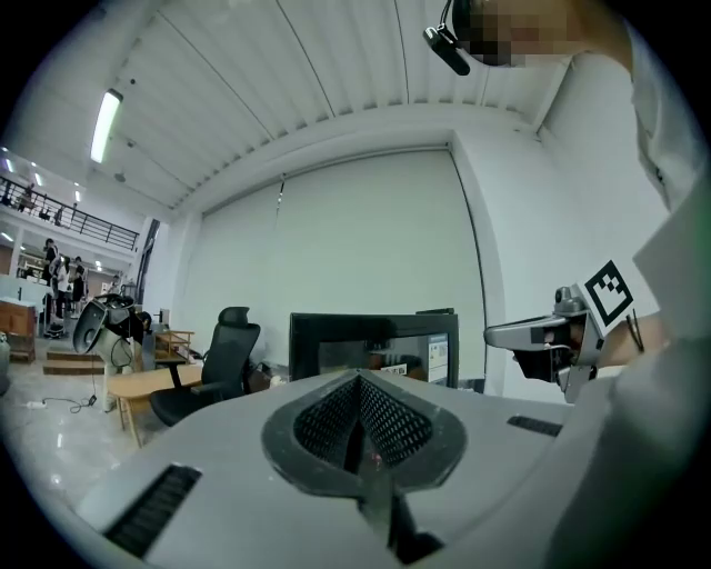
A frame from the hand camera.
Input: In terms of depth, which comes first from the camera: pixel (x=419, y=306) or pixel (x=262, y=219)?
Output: pixel (x=419, y=306)
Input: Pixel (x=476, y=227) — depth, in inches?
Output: 42.5 inches
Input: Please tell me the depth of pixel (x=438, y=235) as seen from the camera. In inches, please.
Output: 45.4 inches
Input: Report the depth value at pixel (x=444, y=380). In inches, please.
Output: 13.4 inches
